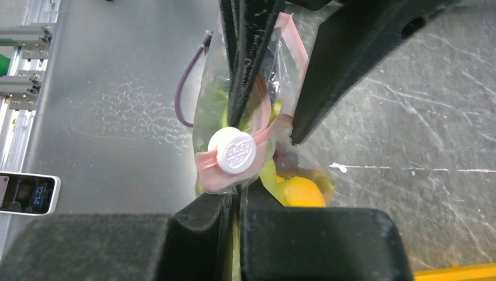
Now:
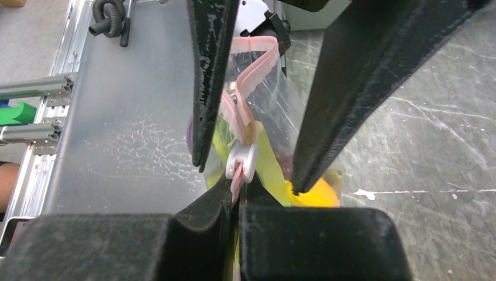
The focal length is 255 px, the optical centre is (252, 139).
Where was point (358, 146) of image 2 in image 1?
[337, 124]
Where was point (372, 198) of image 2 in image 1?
[344, 171]
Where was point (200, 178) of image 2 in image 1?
[187, 144]
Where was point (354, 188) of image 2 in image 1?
[330, 161]
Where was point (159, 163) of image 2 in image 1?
[147, 126]
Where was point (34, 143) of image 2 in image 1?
[10, 96]
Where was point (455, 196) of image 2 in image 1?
[413, 173]
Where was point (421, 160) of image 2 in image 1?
[390, 140]
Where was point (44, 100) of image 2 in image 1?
[19, 52]
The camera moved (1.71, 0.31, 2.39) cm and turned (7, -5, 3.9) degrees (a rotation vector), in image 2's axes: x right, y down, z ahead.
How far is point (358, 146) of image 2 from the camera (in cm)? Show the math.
In image 1: (337, 124)
Lens distortion: small
Corrected for the turn = (337, 124) rotated by (-7, 5, -3.9) degrees = (362, 148)
Shift in x = 362 - 358 = 4 px, too small to triangulate
Estimated depth ≈ 44.8 cm
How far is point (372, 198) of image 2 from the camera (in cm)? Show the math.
In image 1: (344, 171)
Lens distortion: small
Corrected for the turn = (344, 171) rotated by (-7, 5, -3.9) degrees = (376, 198)
Shift in x = 376 - 372 = 4 px, too small to triangulate
Estimated depth ≈ 41.7 cm
